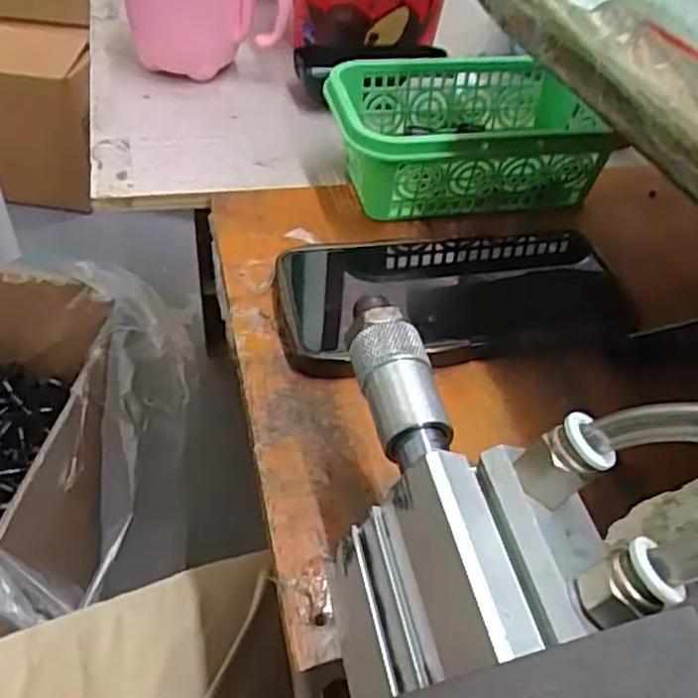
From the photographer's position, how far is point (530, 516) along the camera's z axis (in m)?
0.160

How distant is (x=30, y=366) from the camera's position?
0.825 meters

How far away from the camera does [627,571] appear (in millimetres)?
142

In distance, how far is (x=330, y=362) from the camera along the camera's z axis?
308 millimetres

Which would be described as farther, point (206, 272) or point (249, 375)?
point (206, 272)

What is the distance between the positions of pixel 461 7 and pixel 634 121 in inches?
13.66

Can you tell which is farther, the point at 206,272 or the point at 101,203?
the point at 206,272

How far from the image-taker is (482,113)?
445mm

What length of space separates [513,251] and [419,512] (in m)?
0.284

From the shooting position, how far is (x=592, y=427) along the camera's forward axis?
0.160 metres

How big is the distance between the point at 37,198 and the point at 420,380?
149.8cm

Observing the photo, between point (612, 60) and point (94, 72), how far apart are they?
376 millimetres

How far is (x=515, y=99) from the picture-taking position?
0.439 meters

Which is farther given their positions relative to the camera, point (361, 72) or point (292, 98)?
point (292, 98)

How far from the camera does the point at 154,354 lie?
0.643 metres

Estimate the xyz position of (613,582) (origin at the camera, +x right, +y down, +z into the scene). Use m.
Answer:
(0.053, 0.046, 0.142)

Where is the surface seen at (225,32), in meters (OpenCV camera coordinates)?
(-0.086, -0.221, 0.498)

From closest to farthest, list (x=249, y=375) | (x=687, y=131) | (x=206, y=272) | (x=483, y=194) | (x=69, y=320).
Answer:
(x=687, y=131) < (x=249, y=375) < (x=483, y=194) < (x=69, y=320) < (x=206, y=272)

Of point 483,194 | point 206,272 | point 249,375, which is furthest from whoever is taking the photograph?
point 206,272

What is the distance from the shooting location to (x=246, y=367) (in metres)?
0.313

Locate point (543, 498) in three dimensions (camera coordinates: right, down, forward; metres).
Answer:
(0.045, 0.034, 0.163)

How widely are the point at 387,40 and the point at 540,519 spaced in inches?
17.13

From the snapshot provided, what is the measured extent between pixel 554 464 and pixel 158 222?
4.712 ft
